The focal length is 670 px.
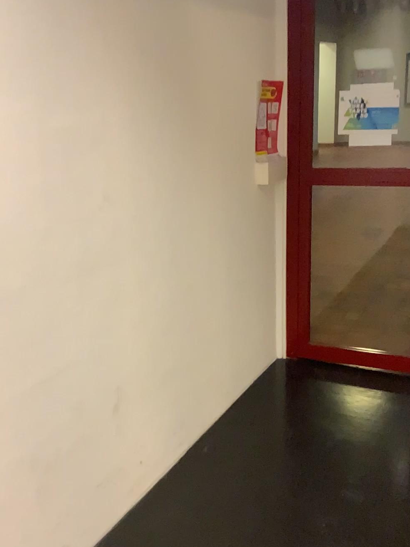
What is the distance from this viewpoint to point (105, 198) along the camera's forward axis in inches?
88.4

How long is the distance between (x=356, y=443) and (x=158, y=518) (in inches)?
39.0

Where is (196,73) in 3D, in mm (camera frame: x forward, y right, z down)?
(2761, -37, -814)

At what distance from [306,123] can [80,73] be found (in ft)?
5.95

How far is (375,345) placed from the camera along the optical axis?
4.13 m

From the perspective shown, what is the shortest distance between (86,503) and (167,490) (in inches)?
17.8

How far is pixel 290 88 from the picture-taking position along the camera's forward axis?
352 centimetres

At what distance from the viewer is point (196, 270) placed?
2899 mm

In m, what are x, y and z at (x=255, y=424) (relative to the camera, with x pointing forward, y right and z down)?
(3.15, 0.24, 0.72)

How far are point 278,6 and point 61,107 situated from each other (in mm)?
1818

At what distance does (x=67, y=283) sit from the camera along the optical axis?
210 cm

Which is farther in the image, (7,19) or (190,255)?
(190,255)

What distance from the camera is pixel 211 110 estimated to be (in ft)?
9.59

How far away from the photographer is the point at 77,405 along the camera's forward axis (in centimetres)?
220

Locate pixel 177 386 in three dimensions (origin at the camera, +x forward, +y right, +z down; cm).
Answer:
(284, -12, 48)

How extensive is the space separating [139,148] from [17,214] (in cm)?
69

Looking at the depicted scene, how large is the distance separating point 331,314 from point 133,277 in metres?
2.43

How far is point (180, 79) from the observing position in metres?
2.65

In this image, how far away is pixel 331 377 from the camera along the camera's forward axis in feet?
12.0
